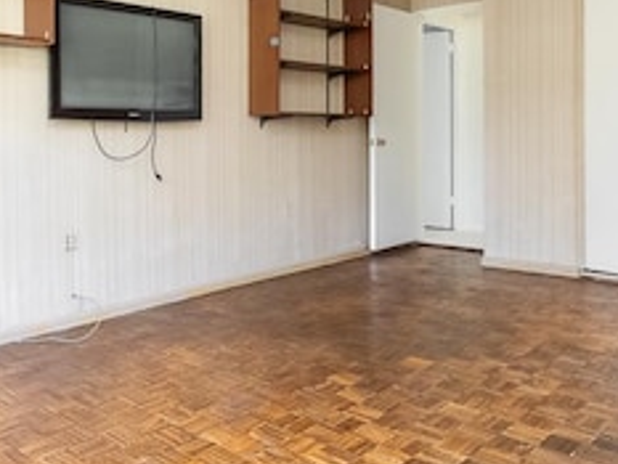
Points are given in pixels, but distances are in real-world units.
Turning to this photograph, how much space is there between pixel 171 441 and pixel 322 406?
588 mm

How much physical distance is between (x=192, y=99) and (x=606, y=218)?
2.84 metres

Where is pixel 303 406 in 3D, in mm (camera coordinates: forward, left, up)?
(2646, 48, -606)

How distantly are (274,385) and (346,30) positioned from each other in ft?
10.5

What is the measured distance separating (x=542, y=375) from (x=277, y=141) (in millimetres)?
2380

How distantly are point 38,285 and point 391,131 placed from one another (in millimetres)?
3357

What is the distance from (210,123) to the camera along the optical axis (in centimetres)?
425

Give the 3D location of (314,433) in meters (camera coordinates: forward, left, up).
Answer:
(2.43, 0.01, -0.64)

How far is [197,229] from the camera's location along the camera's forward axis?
425cm

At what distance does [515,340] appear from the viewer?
355 centimetres

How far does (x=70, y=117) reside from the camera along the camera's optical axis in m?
3.39

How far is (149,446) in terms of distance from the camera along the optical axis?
89.9 inches

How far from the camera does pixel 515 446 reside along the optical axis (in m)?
2.41

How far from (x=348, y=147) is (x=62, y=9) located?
2.78 m

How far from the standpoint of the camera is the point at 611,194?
4.87 meters

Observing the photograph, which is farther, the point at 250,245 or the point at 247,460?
the point at 250,245

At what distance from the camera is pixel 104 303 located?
3.74m

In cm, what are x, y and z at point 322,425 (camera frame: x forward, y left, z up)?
(250, -2, -63)

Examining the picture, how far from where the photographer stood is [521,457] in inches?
92.1
